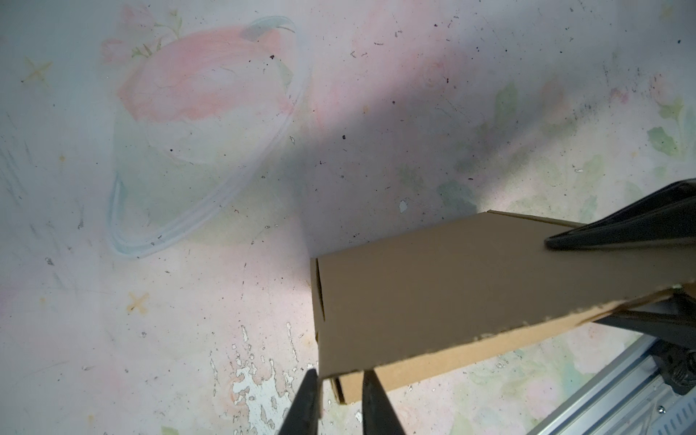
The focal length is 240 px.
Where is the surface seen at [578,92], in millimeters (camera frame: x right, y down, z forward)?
(293, -166, 299)

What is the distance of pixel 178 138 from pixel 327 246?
18.1cm

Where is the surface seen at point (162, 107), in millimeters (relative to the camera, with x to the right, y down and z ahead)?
(-174, -121, 242)

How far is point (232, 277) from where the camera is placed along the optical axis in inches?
10.00

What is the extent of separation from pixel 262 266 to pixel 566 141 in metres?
0.387

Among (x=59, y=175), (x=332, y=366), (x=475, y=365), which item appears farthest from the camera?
(x=475, y=365)

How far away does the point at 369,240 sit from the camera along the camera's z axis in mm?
270

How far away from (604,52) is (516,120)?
14.4 centimetres

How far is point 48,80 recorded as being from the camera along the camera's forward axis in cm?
23.0

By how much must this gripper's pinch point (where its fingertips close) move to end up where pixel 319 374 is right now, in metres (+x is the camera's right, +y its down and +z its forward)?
(-0.006, -0.004, -0.004)

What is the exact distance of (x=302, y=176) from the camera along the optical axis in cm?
26.0

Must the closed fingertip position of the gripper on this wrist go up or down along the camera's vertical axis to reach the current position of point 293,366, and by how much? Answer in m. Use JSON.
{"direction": "down", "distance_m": 0.078}

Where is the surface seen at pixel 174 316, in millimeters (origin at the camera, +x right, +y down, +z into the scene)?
(-166, 74, 248)

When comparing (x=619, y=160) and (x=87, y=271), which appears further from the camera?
(x=619, y=160)

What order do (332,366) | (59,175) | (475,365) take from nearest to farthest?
(332,366), (59,175), (475,365)

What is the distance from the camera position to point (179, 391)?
0.250 m

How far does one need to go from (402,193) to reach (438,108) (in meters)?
0.101

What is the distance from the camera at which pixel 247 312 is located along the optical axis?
25.6 cm

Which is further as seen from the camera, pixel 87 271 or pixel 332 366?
pixel 87 271

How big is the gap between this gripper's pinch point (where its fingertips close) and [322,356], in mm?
10

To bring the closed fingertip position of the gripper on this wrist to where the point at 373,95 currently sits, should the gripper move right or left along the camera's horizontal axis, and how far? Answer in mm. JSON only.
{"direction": "right", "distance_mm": 39}

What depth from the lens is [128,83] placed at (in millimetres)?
238

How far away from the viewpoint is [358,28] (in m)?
0.264

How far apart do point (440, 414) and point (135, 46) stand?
488 mm

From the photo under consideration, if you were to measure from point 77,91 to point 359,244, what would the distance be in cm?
30.6

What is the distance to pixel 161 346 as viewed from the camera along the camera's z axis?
247 millimetres
